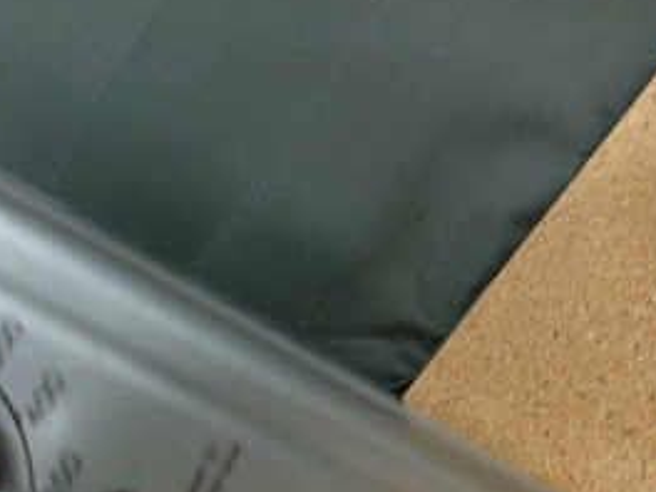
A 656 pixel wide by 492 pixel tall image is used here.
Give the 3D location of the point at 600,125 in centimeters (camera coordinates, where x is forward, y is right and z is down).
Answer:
(35.3, 12.7, -5.6)

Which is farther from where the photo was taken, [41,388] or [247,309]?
[247,309]

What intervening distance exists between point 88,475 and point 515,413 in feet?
0.730

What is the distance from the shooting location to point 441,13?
345 millimetres

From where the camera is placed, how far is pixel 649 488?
21.8cm

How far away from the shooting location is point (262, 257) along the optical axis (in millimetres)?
374

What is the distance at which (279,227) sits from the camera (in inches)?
14.55

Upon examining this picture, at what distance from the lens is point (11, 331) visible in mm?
95

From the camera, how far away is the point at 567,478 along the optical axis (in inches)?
9.78

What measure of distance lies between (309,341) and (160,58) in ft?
0.510

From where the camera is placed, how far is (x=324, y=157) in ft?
1.187

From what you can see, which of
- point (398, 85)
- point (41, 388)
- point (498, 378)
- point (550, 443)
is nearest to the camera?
point (41, 388)

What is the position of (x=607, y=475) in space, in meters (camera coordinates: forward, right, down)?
(0.234, 0.086, 0.071)

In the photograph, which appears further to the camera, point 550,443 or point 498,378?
point 498,378

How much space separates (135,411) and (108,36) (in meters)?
0.287

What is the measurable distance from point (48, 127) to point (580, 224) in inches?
9.60

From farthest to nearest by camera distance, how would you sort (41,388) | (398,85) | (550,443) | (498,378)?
(398,85) → (498,378) → (550,443) → (41,388)

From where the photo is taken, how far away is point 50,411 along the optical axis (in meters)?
0.095

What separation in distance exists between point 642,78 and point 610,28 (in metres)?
0.028

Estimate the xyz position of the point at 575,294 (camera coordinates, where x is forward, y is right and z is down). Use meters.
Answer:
(0.297, 0.097, 0.019)

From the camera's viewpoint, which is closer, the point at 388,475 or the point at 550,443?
the point at 388,475

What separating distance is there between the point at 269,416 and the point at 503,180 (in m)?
0.282

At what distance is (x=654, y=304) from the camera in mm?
255
